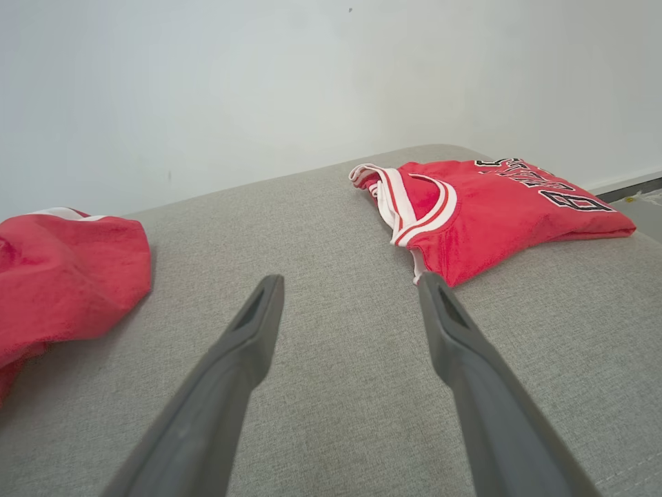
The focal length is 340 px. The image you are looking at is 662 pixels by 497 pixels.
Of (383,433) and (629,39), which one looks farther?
(629,39)

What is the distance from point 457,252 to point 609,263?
0.124 metres

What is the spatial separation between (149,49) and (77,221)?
1.353ft

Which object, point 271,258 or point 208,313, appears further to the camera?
point 271,258

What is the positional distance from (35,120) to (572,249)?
2.569ft

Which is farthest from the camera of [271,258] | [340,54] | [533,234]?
[340,54]

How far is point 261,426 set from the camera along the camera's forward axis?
18.7cm

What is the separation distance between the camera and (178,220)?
0.424m

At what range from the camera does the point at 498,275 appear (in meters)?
0.243

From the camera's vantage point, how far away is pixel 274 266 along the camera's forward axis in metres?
0.294

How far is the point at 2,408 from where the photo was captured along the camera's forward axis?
225 millimetres

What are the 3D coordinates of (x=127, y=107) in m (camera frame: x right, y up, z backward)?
(-0.339, 0.235, -0.606)

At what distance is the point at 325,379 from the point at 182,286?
0.159 m

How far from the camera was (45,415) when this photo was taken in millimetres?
216

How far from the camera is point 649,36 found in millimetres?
685

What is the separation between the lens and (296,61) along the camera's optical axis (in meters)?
0.616

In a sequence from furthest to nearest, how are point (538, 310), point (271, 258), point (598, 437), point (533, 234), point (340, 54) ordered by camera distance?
1. point (340, 54)
2. point (271, 258)
3. point (533, 234)
4. point (538, 310)
5. point (598, 437)

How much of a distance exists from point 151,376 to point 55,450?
0.063m

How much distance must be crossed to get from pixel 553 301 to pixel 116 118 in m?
0.696

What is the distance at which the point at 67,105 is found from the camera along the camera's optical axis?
1.935 ft

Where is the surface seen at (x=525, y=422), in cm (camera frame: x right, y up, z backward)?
(3.6, -3.2, -5.6)

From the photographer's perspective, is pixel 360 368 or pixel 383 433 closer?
pixel 383 433

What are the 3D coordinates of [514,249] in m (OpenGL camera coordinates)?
(0.140, 0.000, -0.245)
